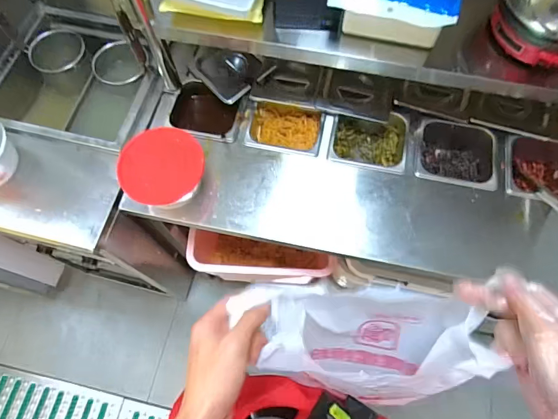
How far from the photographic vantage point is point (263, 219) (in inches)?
31.88

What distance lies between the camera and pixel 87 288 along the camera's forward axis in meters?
1.45

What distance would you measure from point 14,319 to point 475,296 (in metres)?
1.62

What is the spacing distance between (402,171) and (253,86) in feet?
1.28

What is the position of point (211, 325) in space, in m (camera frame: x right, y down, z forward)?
(-0.072, 0.123, 0.410)

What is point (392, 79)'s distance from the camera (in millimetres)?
878

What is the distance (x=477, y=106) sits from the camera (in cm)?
87.8

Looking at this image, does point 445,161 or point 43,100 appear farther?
point 43,100

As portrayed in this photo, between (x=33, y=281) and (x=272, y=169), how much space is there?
971 mm

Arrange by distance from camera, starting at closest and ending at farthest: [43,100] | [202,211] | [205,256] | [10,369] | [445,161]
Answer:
[202,211], [445,161], [43,100], [205,256], [10,369]

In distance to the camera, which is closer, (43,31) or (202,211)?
(202,211)

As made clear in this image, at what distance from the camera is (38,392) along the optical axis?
4.503ft

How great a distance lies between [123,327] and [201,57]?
40.06 inches

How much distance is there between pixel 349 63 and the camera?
87.6cm

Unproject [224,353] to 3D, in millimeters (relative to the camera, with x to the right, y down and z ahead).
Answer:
(-53, 140, 376)

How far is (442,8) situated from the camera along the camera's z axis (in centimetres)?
59.3

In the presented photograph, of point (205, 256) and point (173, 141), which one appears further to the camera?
point (205, 256)

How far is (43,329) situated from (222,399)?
1.38 metres

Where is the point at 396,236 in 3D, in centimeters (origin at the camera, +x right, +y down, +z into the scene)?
(24.2, 5.6, 79.6)

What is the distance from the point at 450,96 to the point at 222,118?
0.53 meters

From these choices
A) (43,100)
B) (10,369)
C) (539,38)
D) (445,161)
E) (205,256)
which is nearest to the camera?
(539,38)

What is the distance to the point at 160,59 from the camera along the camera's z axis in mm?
821

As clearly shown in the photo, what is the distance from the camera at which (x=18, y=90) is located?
959 millimetres
